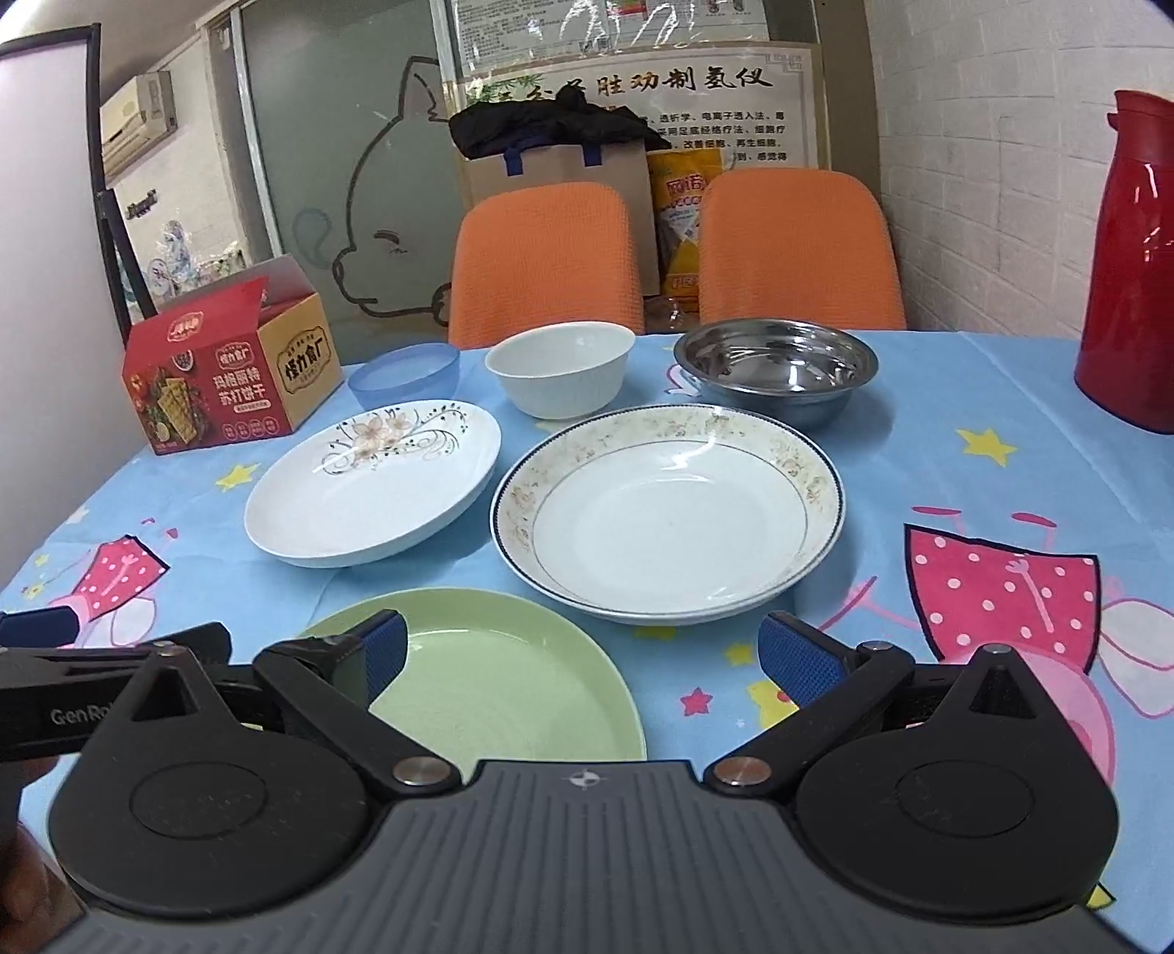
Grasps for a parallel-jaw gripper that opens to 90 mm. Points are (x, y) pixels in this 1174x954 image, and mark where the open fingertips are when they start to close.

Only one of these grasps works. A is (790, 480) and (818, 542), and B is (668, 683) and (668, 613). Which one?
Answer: B

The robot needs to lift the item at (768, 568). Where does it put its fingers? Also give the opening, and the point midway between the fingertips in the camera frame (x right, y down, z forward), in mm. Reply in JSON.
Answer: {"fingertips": [[754, 513], [850, 506]], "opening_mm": 54, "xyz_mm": [114, 17, 274]}

